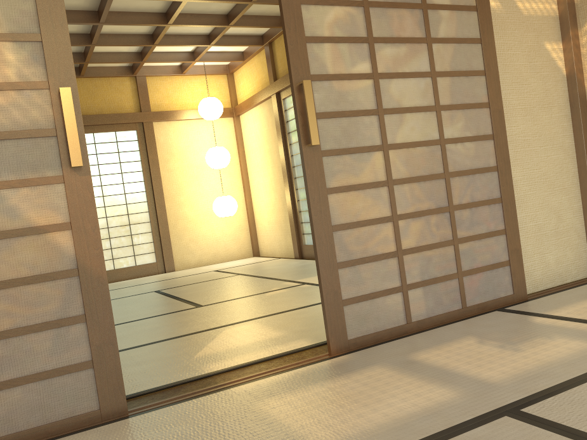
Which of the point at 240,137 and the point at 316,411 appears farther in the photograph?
the point at 240,137

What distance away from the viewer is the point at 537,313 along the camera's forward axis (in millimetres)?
2845

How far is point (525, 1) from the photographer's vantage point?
345 cm

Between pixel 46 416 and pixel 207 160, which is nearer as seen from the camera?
pixel 46 416

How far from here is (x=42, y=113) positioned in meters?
2.15

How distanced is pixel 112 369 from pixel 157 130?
21.5ft

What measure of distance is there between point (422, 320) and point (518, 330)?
0.48 m

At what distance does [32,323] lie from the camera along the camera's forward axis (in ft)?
6.92

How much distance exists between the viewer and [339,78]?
2.73 m

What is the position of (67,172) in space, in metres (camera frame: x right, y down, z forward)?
(-0.86, -0.18, 2.17)

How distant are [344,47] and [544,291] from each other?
74.0 inches

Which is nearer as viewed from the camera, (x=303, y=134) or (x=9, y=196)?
(x=9, y=196)

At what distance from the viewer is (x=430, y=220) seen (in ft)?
9.65

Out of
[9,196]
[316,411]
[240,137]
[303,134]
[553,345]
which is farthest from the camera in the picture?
[240,137]

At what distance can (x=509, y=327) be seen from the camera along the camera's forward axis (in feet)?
8.74

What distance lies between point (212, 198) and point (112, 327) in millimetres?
6529

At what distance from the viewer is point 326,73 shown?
106 inches

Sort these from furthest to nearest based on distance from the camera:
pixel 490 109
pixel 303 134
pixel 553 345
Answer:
pixel 490 109
pixel 303 134
pixel 553 345

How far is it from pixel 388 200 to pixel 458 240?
0.50 m

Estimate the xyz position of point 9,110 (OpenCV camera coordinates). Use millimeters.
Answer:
(-1048, -407, 2106)

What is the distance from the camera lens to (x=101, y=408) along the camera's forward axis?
2.19 metres

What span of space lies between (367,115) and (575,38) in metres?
1.73

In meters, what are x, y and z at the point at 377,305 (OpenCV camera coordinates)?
(0.42, 0.42, 2.78)
